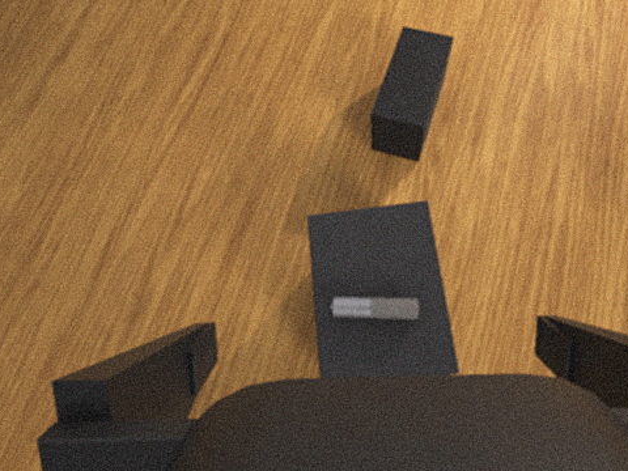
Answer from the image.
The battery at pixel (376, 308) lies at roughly 21.2 cm from the camera.
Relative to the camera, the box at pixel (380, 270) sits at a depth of 22.9 cm.
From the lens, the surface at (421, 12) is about 39.0 cm away.
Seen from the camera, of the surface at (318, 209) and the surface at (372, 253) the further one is the surface at (318, 209).
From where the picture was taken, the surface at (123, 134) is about 39.3 cm away.
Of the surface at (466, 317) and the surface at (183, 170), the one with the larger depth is the surface at (183, 170).
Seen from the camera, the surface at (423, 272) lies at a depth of 22.5 cm.
